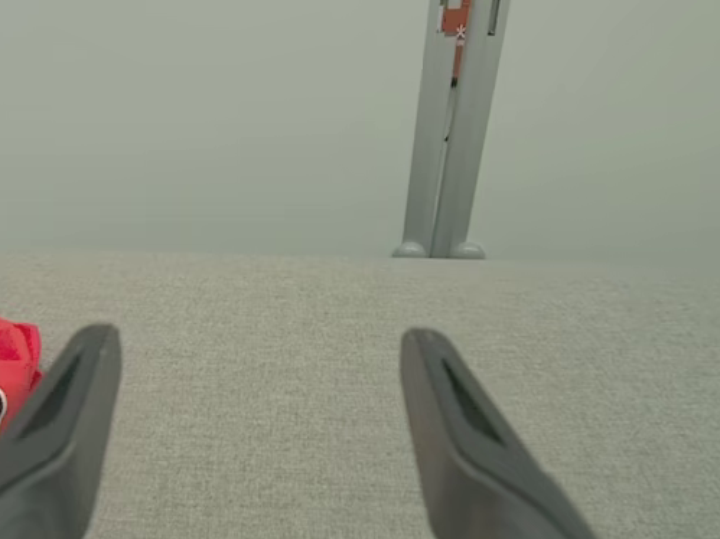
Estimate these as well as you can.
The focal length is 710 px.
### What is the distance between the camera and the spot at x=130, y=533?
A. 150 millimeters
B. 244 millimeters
B

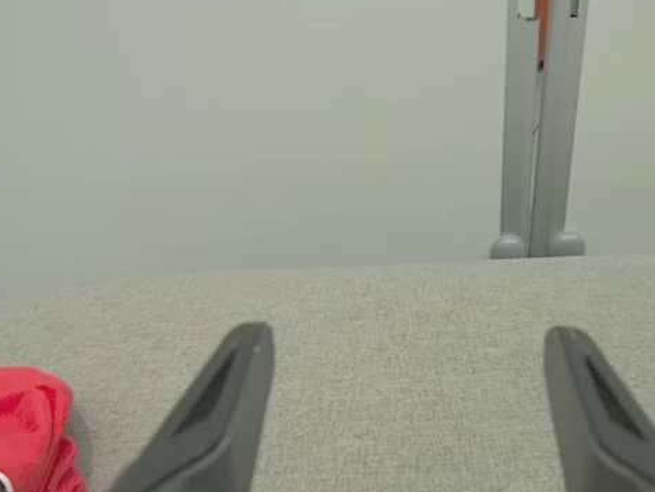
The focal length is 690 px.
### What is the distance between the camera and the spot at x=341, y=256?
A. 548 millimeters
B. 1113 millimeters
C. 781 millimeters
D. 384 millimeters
C

